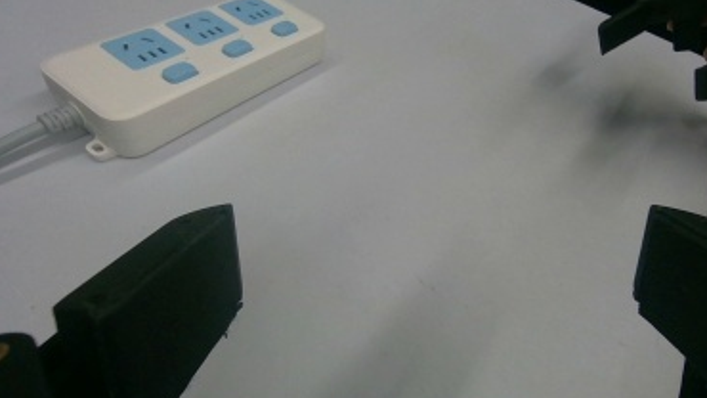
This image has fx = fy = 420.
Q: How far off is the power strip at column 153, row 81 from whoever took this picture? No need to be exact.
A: 232 millimeters.
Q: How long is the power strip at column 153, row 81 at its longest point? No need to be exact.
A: 160 millimeters.
